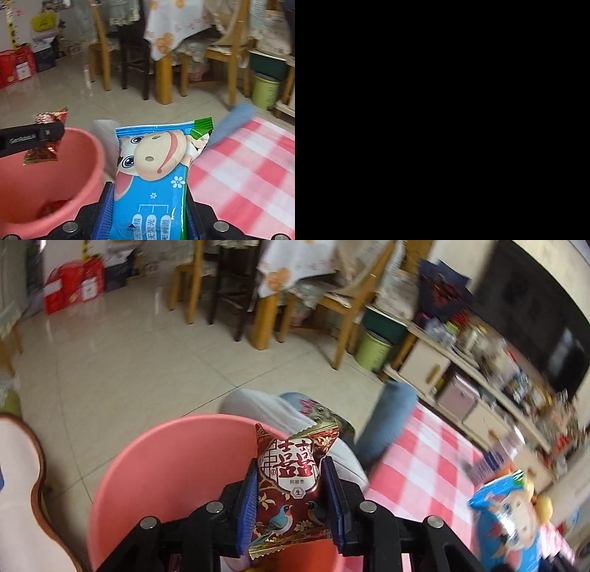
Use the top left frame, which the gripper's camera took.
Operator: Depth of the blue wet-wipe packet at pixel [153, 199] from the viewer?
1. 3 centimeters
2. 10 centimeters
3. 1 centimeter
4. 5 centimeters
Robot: 2.
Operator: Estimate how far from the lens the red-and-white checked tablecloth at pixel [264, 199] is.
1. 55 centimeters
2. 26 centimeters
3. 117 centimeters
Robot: 2.
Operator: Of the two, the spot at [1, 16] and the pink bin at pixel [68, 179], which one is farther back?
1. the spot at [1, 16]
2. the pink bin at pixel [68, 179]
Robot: 1.
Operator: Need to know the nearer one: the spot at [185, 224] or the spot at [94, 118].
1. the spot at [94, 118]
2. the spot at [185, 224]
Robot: 2.
